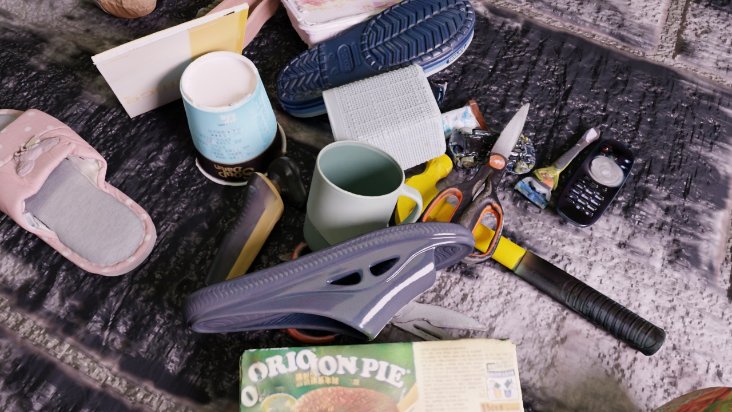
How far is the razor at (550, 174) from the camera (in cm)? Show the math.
Opposite edges: (596, 128), (537, 206)
True span across the line of sight ≈ 11.6 cm
Span in pixels = √((596 - 537)² + (206 - 128)²) = 98 px
Focal length ≈ 520 px
Distance from the camera = focal length · true span / span in pixels = 520 · 11.6 / 98 = 61.6 cm
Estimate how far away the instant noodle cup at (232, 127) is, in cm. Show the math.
Opposite edges: (196, 58), (248, 180)
True span across the line of sight ≈ 14.5 cm
Span in pixels = √((248 - 196)² + (180 - 58)²) = 133 px
Distance from the camera = focal length · true span / span in pixels = 520 · 14.5 / 133 = 56.7 cm
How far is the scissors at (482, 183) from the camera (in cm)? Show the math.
Opposite edges: (529, 107), (419, 221)
True span across the line of sight ≈ 17.3 cm
Span in pixels = √((529 - 419)² + (221 - 107)²) = 158 px
Distance from the camera = focal length · true span / span in pixels = 520 · 17.3 / 158 = 56.9 cm
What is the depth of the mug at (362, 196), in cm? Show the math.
Opposite edges: (306, 202), (422, 202)
True span across the line of sight ≈ 11.6 cm
Span in pixels = 422 - 306 = 116 px
Distance from the camera = focal length · true span / span in pixels = 520 · 11.6 / 116 = 52.0 cm
